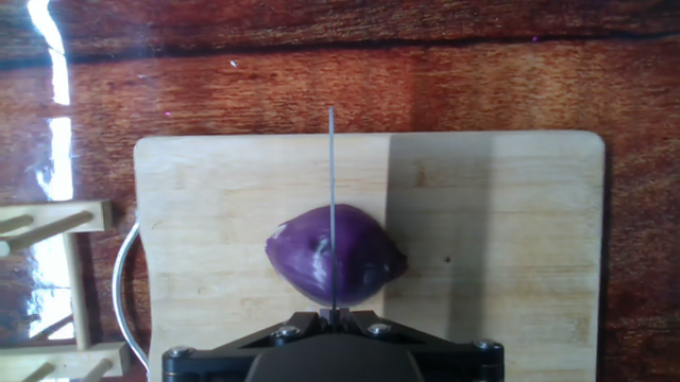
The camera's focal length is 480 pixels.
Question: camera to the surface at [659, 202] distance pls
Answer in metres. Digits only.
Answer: 0.363

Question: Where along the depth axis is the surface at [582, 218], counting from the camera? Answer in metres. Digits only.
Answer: 0.348

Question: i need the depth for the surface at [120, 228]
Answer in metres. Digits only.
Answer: 0.363

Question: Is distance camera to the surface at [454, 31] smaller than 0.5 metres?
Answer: Yes.

